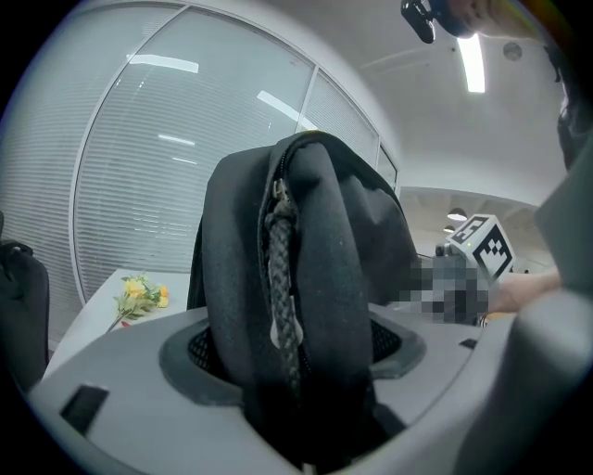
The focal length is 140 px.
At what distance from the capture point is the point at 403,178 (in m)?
2.001

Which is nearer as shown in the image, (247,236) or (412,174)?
(247,236)

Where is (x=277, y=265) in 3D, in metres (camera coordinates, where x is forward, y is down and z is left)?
(0.066, 0.014, 0.010)

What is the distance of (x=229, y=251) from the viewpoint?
68mm

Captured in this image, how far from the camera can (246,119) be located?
22.13 inches

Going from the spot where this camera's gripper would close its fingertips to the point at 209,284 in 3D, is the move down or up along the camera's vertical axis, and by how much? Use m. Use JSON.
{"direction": "up", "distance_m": 0.029}

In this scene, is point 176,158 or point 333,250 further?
point 176,158

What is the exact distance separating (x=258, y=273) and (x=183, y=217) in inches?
26.24

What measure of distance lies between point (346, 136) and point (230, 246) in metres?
1.372

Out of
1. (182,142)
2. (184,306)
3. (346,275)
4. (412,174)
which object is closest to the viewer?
(346,275)

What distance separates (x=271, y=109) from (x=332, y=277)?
0.929 meters

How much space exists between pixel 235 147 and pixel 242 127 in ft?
0.383

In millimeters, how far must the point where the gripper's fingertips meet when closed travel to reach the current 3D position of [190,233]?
670

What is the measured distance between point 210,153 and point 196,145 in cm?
7.4

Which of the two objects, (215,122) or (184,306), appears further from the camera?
(215,122)

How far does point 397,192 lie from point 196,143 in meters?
2.644

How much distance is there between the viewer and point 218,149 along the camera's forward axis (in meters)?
0.533

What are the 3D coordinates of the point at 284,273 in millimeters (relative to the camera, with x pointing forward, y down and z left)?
(65, 17, 6)

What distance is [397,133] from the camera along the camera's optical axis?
1.689m

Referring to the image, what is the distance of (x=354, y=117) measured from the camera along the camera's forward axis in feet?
3.467

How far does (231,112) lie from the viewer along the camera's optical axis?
0.508 meters

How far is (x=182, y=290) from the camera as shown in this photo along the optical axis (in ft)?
1.442

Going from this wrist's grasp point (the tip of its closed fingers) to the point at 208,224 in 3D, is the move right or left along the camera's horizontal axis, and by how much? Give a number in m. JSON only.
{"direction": "left", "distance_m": 0.057}

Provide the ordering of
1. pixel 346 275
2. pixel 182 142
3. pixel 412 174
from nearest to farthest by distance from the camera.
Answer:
pixel 346 275 < pixel 182 142 < pixel 412 174

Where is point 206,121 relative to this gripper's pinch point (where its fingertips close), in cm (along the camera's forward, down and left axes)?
(34.8, -58.0, 42.7)

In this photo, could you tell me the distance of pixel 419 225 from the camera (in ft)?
9.907

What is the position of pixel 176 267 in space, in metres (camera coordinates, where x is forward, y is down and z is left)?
(0.533, 0.147, 0.578)
